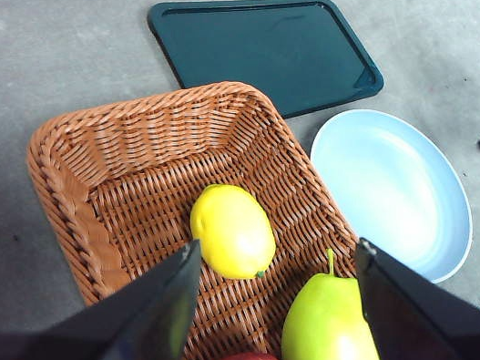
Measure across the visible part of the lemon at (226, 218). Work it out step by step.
True size ≈ 7.5 cm
Edge pixels: (211, 185), (253, 276)
Apparent size = sqrt((253 - 211)^2 + (276 - 185)^2) = 100 px
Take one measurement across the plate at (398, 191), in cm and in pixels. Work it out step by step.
True size ≈ 20.2 cm
Edge pixels: (345, 112), (453, 273)
Apparent size = sqrt((453 - 345)^2 + (273 - 112)^2) = 194 px
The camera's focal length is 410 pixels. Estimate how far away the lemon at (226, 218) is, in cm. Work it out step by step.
Depth = focal length * true size / apparent size = 410 * 7.5 / 100 = 30.8 cm
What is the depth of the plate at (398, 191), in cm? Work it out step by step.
Depth = focal length * true size / apparent size = 410 * 20.2 / 194 = 42.7 cm
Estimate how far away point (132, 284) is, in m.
0.10
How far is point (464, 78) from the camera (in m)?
0.64
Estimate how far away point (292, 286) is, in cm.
35.0
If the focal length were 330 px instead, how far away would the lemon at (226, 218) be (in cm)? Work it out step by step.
Depth = focal length * true size / apparent size = 330 * 7.5 / 100 = 24.8 cm
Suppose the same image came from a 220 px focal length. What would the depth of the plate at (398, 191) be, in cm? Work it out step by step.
Depth = focal length * true size / apparent size = 220 * 20.2 / 194 = 22.9 cm
